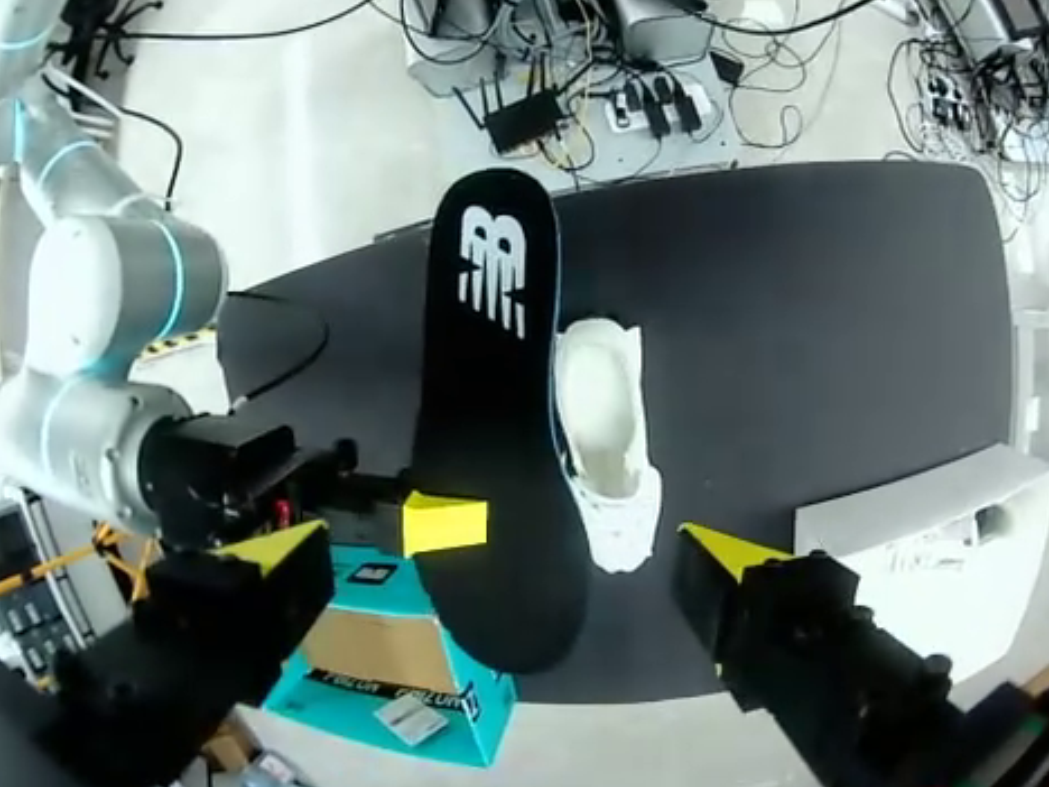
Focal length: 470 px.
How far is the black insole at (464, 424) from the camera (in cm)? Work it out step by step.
True span ~ 6.2 cm
Endpoints: (416, 428), (553, 418)
Apparent span = sqrt((553 - 416)**2 + (428 - 418)**2) = 137 px
Distance from the camera = focal length * true span / apparent span = 470 * 6.2 / 137 = 21.3 cm
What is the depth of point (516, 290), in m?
0.202
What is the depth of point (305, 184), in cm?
147.6
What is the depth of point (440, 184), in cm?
134.4
